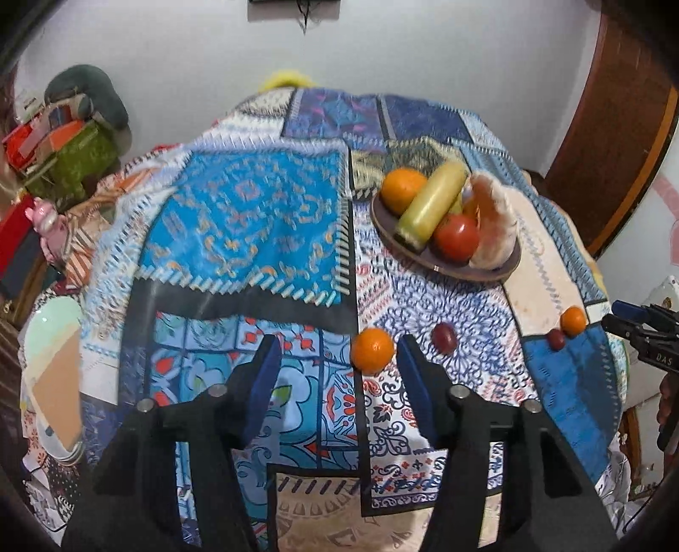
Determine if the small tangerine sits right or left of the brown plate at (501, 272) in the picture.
left
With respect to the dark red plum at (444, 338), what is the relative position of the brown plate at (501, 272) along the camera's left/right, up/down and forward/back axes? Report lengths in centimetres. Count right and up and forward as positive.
[8.5, 5.5, 3.9]
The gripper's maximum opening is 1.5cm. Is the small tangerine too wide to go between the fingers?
yep
